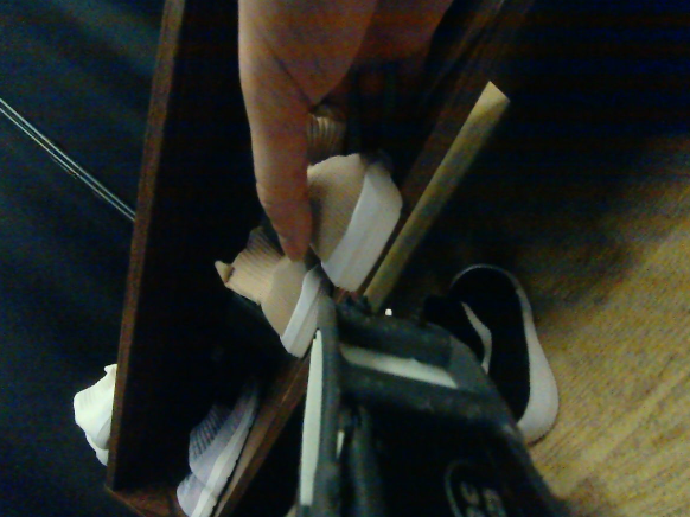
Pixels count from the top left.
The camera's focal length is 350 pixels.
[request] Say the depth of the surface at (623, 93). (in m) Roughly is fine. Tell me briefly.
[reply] 0.22 m.
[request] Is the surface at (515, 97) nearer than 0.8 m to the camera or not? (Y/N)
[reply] Y
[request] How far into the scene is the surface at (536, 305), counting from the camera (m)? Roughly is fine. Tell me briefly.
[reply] Depth: 0.20 m.
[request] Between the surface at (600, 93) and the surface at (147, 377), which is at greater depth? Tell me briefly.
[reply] That's the surface at (147, 377).
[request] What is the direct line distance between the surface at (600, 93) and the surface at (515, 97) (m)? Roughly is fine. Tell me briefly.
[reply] The distance is about 0.11 m.
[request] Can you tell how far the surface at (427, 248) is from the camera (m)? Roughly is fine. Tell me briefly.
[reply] Maybe 0.35 m.
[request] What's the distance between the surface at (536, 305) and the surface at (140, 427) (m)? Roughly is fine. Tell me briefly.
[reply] Approximately 0.34 m.
